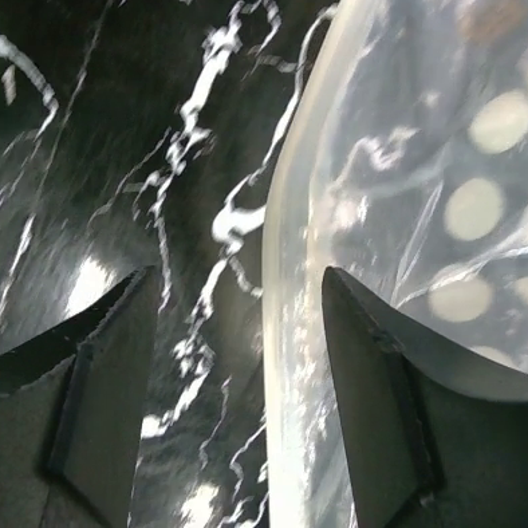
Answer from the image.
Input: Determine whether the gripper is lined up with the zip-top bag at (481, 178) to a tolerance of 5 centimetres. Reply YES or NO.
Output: NO
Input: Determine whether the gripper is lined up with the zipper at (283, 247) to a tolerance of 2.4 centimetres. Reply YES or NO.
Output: NO
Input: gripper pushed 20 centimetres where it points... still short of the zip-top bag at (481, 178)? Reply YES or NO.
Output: NO
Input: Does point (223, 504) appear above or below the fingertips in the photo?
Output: below
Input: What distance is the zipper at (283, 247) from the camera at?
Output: approx. 22.5 centimetres
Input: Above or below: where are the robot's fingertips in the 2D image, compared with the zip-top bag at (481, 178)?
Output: below
